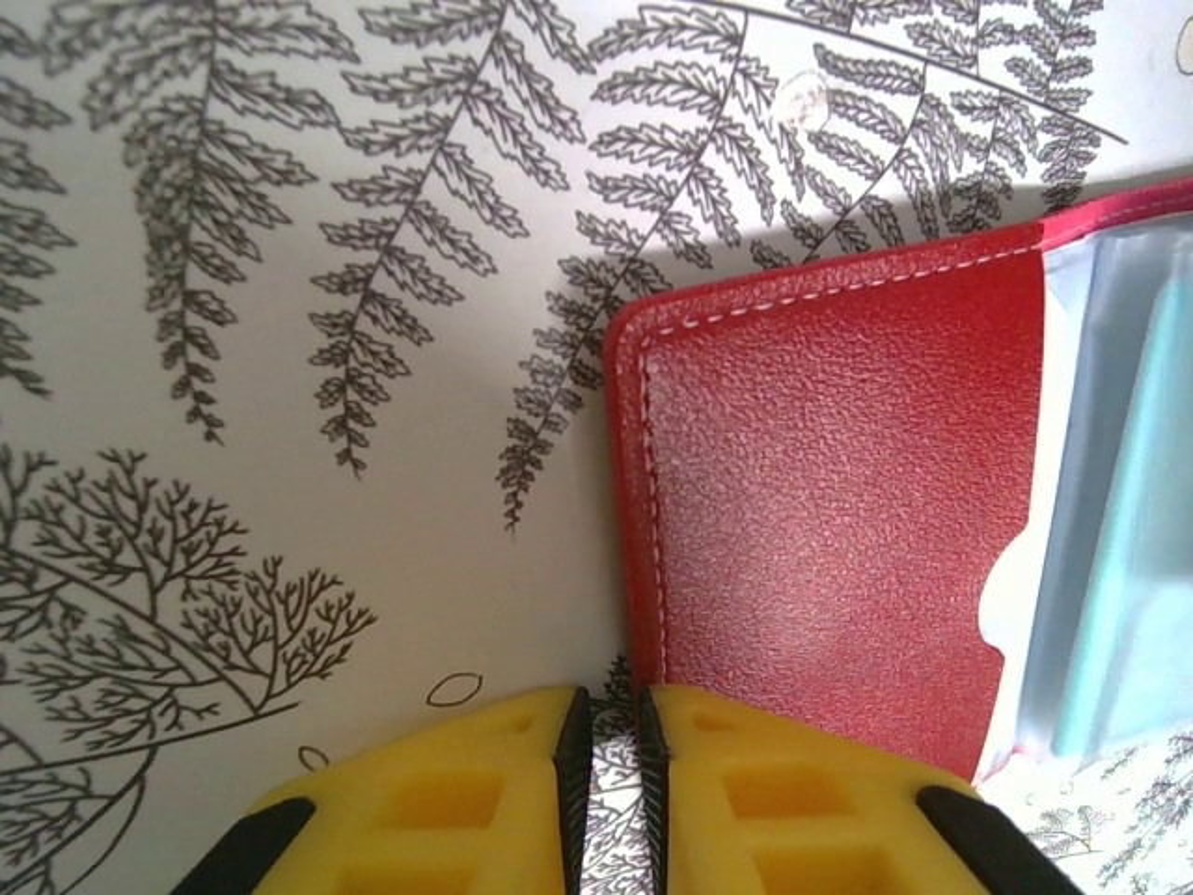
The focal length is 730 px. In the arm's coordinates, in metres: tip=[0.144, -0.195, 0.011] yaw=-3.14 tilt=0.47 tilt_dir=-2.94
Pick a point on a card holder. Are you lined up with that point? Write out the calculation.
Card holder: at (821, 485)
Going straight down, the gripper lands at: (613, 709)
Gap right in the picture ≈ 0.026 m
Gap up in the picture ≈ 0.029 m
Picture right, in the arm's axes = (cos(yaw), sin(yaw)) = (cos(-3.14), sin(-3.14)) = (-1.000, -0.002)
Picture up, in the arm's axes = (-sin(yaw), cos(yaw)) = (0.002, -1.000)
Move = gap right × picture right + gap up × picture up = 0.026 × (-1.000, -0.002) + 0.029 × (0.002, -1.000) = (-0.026, -0.029) m
New position = tip + move = (0.144, -0.195) + (-0.026, -0.029) = (0.118, -0.224) m
Length of the move = √((-0.026)² + (-0.029)²) = 0.039 m
Lined up (within 0.02 m)? 0.039 ≥ 0.02, so no
